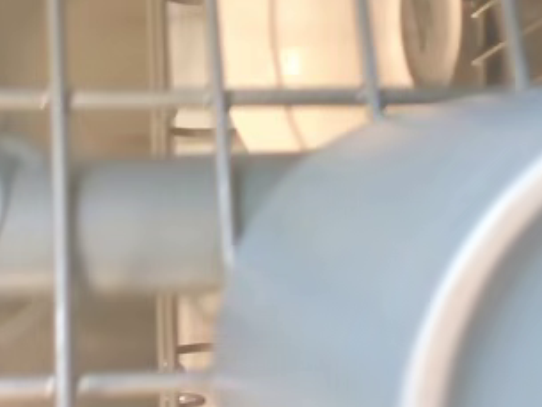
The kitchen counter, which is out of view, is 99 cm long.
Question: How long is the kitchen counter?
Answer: The kitchen counter is 99 cm long.

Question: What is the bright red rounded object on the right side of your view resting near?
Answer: The rounded object on the right is pale grey-blue, not bright red.

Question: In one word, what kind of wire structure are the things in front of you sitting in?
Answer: Rack

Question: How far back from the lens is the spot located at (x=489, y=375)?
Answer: 103 millimeters.

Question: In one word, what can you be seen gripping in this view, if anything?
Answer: Nothing

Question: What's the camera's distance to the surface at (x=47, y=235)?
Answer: 203 millimeters.

